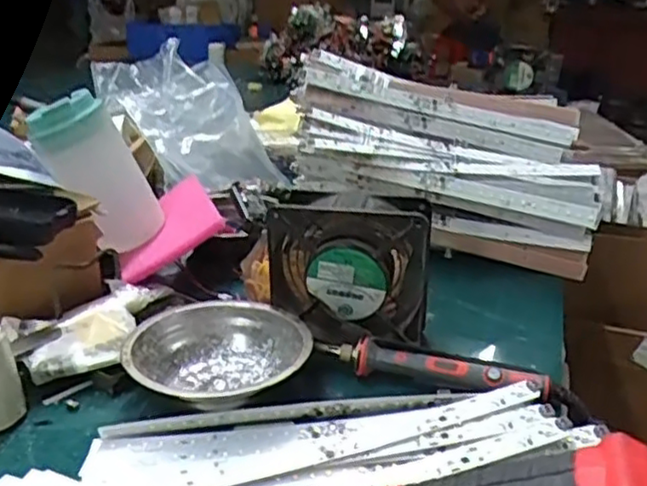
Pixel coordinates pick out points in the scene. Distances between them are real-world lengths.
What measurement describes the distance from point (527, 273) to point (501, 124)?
0.15 meters

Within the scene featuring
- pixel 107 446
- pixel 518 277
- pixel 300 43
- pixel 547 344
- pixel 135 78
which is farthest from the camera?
pixel 300 43

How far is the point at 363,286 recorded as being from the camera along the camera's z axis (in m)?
0.51

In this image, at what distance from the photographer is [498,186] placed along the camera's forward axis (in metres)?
0.65

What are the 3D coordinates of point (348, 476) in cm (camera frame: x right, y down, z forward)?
(1.5, 13.7, 39.9)

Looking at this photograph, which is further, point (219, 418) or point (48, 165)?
point (48, 165)

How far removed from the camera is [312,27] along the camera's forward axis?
1.73 m

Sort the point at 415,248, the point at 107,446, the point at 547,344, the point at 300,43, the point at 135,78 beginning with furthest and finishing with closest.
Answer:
1. the point at 300,43
2. the point at 135,78
3. the point at 547,344
4. the point at 415,248
5. the point at 107,446

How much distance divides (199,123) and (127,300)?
41.0 cm

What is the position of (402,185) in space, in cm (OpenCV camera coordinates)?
(7.8, -5.7, 67.0)

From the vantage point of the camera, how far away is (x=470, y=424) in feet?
1.40

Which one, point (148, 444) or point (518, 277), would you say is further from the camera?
point (518, 277)

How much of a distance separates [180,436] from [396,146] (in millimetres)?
367

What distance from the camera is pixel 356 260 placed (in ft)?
1.66

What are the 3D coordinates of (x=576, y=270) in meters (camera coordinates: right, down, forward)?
(0.252, 0.028, 0.677)

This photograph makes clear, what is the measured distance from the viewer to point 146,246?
639 millimetres

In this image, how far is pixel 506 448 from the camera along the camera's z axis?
407mm

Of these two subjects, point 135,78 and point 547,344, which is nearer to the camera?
point 547,344

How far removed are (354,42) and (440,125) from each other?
42.09 inches

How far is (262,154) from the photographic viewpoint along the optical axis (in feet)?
2.96

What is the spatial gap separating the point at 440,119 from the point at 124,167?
1.064 ft

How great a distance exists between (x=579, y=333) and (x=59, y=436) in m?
0.72

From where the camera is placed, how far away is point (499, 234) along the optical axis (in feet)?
2.20
